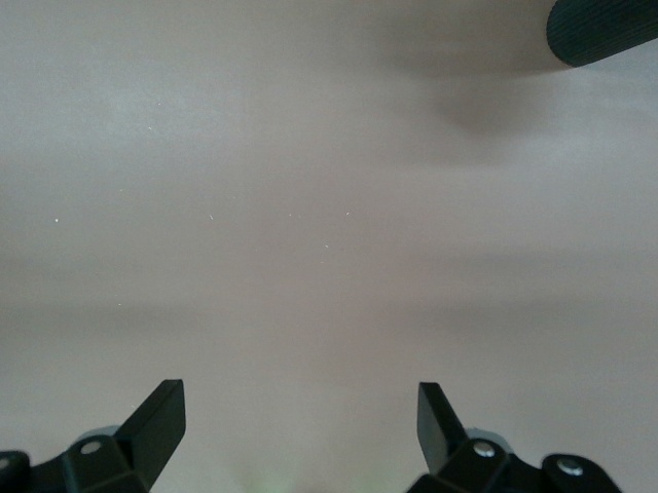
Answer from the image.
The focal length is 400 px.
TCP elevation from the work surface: 16.0 in
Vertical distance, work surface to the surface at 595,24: 4.0 in
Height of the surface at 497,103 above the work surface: 0.0 in
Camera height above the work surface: 21.8 in
